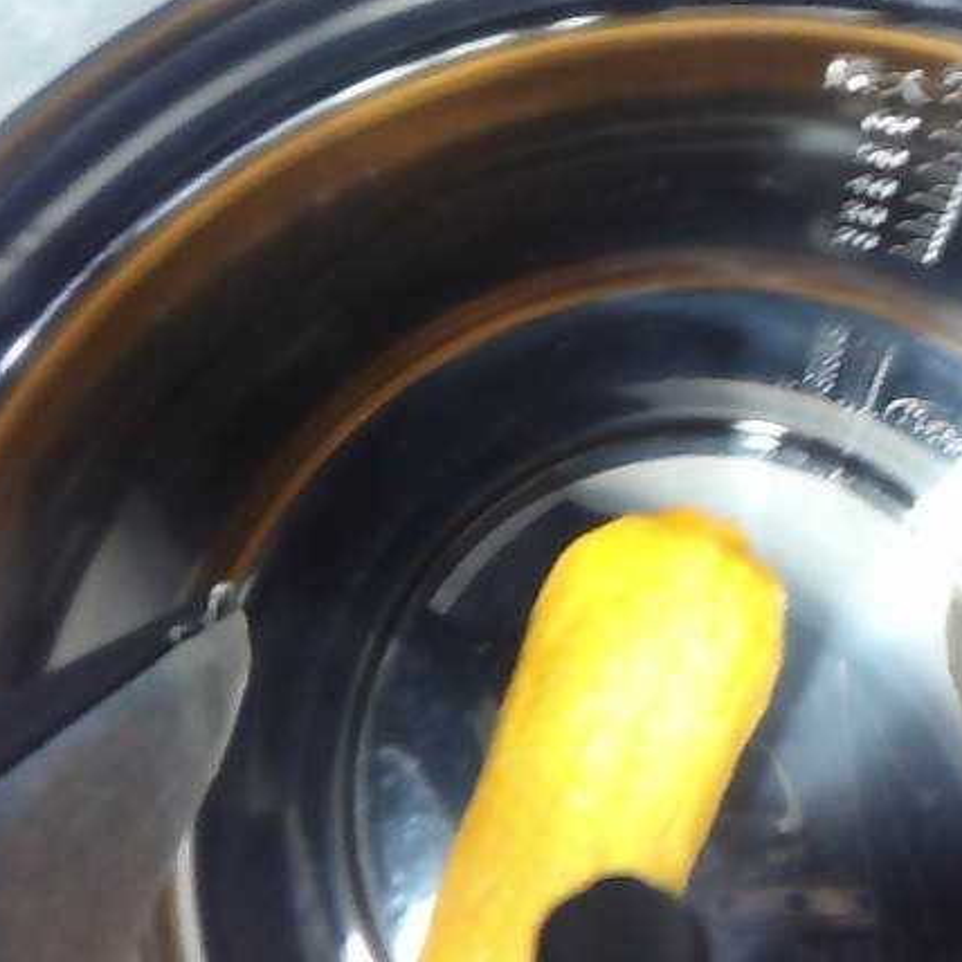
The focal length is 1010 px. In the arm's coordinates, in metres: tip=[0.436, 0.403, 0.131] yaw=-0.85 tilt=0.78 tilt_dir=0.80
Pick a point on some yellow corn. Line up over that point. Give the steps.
Yellow corn: pixel (632, 718)
Where the gripper would land: (613, 643)
Offset right in the picture: about 0.003 m
Offset up in the picture: about -0.010 m
Picture right, in the arm's axes = (cos(yaw), sin(yaw)) = (cos(-0.85), sin(-0.85)) = (0.660, -0.751)
Picture up, in the arm's axes = (-sin(yaw), cos(yaw)) = (0.751, 0.660)
Move = offset right * picture right + offset up * picture up = 0.003 * (0.660, -0.751) + (-0.010) * (0.751, 0.660) = (-0.006, -0.009) m
New position = tip + move = (0.436, 0.403) + (-0.006, -0.009) = (0.430, 0.394) m
Distance to move = sqrt((-0.006)^2 + (-0.009)^2) = 0.011 m
Lined up already (within 0.02 m)? 0.011 < 0.02, so yes
